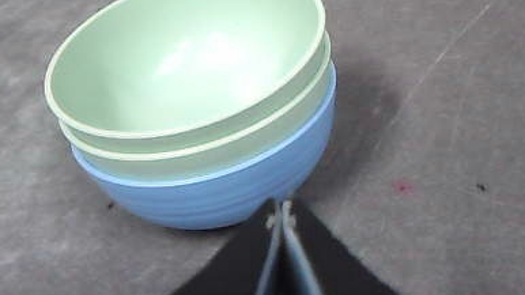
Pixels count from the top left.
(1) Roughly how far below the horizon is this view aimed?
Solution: roughly 37°
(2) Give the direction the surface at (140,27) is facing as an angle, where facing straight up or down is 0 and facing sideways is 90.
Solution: roughly 68°
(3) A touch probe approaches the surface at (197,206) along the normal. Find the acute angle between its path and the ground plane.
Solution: roughly 14°
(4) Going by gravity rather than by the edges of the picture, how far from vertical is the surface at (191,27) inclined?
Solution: roughly 22°
